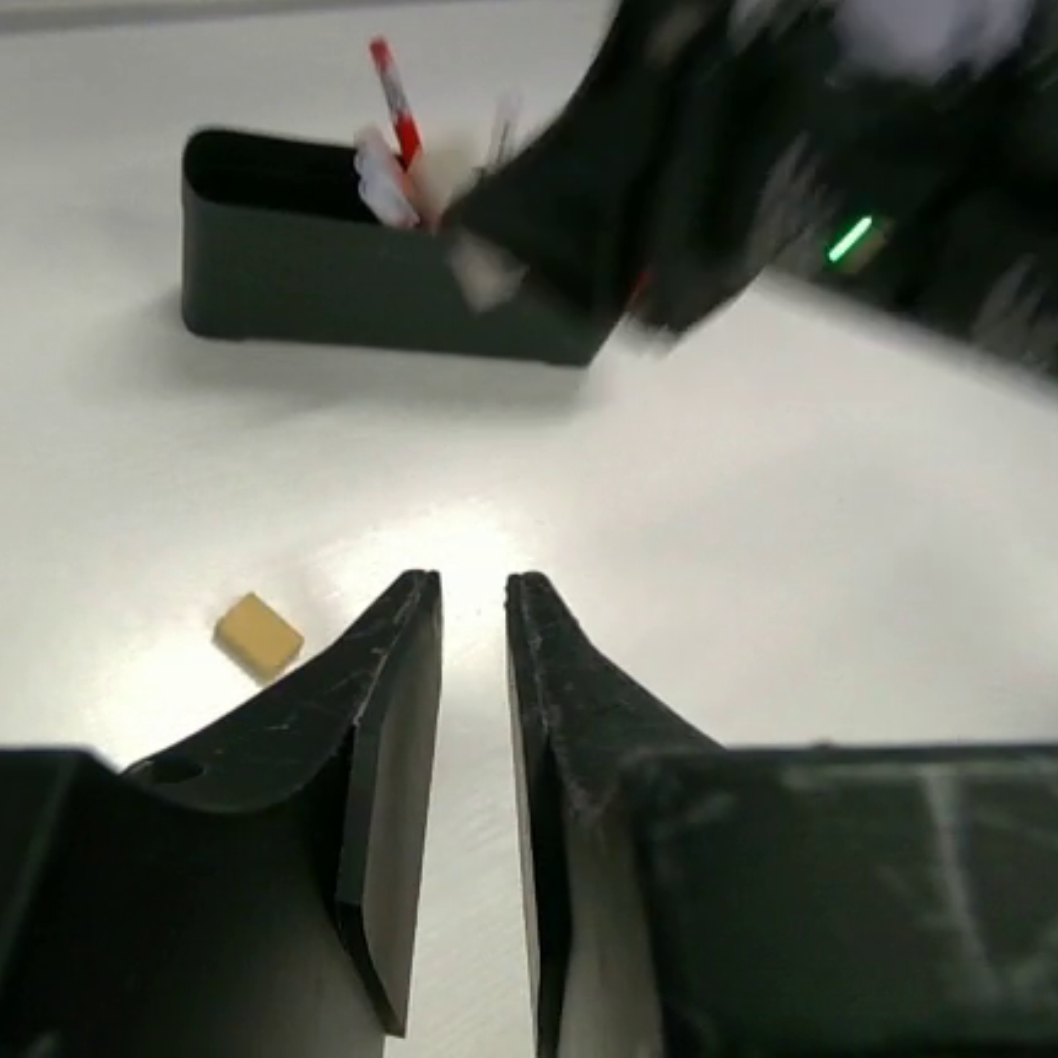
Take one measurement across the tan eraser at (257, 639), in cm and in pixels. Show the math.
Physical size ≈ 2.6 cm
Edge pixels: (237, 662), (279, 614)
Apparent size = sqrt((279 - 237)^2 + (662 - 614)^2) = 64 px
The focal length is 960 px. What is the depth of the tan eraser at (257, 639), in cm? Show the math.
Depth = focal length * physical size / apparent size = 960 * 2.6 / 64 = 39.0 cm
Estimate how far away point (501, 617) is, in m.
0.464
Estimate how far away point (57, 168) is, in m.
0.514
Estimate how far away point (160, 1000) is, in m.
0.046
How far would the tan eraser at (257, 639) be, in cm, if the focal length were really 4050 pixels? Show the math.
Depth = focal length * physical size / apparent size = 4050 * 2.6 / 64 = 164.5 cm
